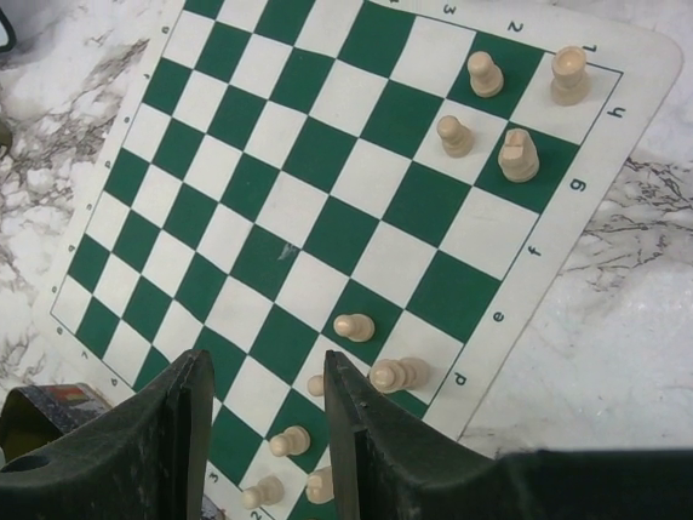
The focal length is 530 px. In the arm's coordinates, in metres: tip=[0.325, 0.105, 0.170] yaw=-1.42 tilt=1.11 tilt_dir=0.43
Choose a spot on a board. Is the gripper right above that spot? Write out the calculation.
Board: at (314, 206)
Going straight down, the gripper lands at: (400, 368)
Gap right in the image ≈ -0.057 m
Gap up in the image ≈ 0.099 m
Image right, in the arm's axes = (cos(yaw), sin(yaw)) = (cos(-1.42), sin(-1.42)) = (0.150, -0.989)
Image up, in the arm's axes = (-sin(yaw), cos(yaw)) = (0.989, 0.150)
Move = gap right · image right + gap up · image up = -0.057 · (0.150, -0.989) + 0.099 · (0.989, 0.150) = (0.089, 0.071) m
New position = tip + move = (0.325, 0.105) + (0.089, 0.071) = (0.414, 0.176) m
Distance to move = √(0.089² + 0.071²) = 0.114 m
Lined up (within 0.02 m)? 0.114 ≥ 0.02, so no
